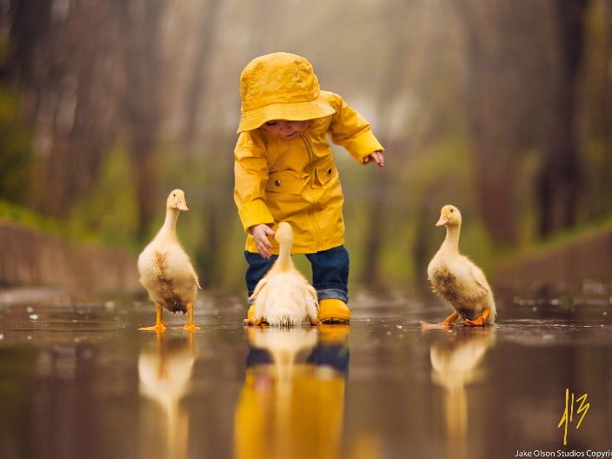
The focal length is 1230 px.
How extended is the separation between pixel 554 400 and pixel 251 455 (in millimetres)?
1512

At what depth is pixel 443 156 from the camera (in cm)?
5086

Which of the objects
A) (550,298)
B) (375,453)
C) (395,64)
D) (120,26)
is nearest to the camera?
(375,453)

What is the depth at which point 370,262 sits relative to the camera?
152 feet

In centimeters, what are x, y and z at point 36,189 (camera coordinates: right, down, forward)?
(-611, -92, 2795)

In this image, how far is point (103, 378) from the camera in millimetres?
5293

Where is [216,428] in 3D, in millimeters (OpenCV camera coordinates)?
(-303, 669, 4153)

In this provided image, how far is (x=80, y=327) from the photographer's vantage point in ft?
27.4

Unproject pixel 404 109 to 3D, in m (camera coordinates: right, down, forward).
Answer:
(3.74, -4.57, 46.90)

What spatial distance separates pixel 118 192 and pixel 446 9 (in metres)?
12.3

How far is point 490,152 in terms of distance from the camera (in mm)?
35167

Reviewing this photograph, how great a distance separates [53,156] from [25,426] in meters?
24.8

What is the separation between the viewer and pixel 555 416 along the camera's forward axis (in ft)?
14.5

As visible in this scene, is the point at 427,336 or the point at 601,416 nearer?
the point at 601,416

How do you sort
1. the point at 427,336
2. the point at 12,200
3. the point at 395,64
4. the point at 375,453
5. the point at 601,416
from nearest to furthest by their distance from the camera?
the point at 375,453
the point at 601,416
the point at 427,336
the point at 12,200
the point at 395,64

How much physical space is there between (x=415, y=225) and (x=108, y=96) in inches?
916

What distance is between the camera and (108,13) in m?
31.1

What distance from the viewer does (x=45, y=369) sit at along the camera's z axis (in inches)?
223

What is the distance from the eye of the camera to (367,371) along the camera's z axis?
5.52 metres

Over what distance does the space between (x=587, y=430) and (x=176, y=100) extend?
125 ft

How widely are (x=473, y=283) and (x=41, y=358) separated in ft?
9.95

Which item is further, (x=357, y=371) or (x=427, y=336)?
(x=427, y=336)

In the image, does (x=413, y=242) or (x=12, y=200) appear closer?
(x=12, y=200)
